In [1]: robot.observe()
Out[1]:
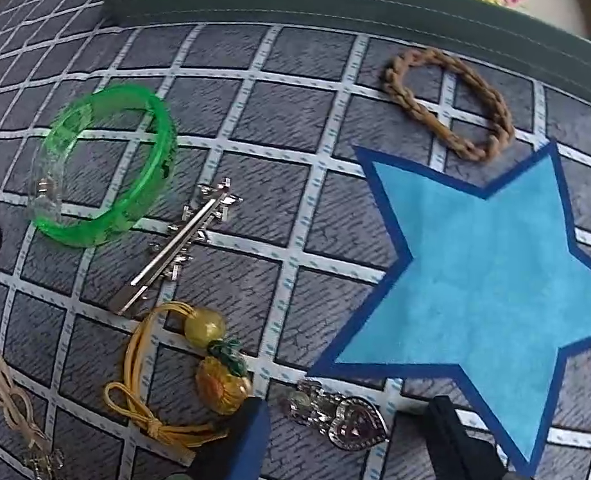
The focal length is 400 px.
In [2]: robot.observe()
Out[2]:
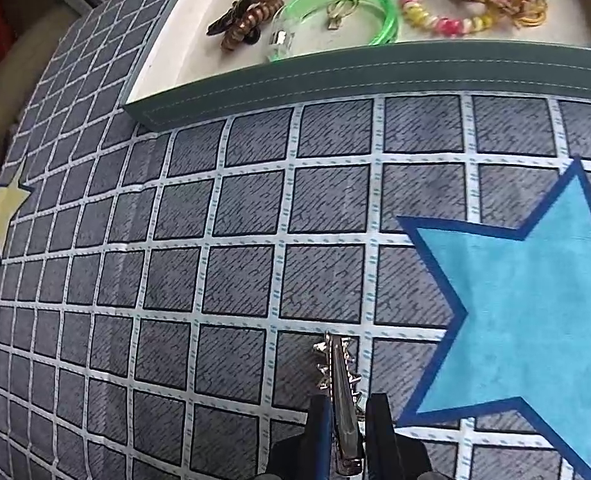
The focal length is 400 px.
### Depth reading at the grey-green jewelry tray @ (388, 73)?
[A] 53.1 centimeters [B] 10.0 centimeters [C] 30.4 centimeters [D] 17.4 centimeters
D

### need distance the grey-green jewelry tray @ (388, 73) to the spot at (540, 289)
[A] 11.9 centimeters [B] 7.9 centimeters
A

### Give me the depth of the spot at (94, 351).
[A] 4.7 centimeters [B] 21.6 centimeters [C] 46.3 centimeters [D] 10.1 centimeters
B

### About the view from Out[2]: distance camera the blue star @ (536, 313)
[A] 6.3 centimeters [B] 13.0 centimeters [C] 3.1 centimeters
B

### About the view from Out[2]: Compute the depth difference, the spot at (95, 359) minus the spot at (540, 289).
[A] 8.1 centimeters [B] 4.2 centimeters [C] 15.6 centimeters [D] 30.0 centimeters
A

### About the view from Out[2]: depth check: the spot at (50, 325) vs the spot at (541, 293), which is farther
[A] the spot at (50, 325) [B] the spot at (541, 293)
A

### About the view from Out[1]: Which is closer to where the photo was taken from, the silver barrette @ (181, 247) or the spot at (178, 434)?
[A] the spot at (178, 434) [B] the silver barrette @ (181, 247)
A

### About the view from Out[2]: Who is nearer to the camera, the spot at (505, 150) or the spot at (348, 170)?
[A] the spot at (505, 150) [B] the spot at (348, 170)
A

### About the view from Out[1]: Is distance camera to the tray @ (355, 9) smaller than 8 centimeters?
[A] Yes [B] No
B

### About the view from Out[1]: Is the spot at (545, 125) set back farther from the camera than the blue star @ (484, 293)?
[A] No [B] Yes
B

